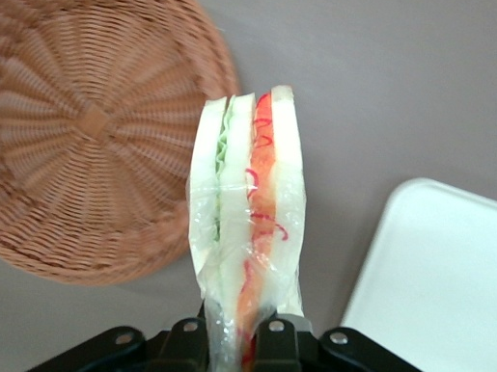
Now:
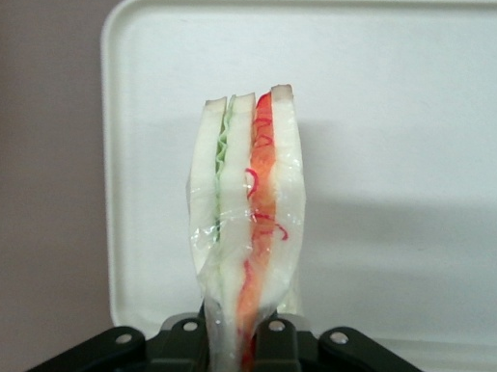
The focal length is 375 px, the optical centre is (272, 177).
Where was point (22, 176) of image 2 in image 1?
hidden
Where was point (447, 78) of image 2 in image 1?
out of view
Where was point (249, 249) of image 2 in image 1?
moved
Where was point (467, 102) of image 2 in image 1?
out of view
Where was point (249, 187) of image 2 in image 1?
moved
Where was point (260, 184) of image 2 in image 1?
moved
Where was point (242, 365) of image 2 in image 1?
moved
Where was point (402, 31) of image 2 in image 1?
out of view
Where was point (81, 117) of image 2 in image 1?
[341, 237]
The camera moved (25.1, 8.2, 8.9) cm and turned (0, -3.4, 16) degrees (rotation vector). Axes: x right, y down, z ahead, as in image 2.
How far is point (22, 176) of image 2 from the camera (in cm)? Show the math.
Match in image 1: hidden, so can't triangulate
Depth ≈ 29.5 cm
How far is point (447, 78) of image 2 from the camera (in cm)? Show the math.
Match in image 1: out of view, so can't triangulate
Depth ≈ 26.0 cm
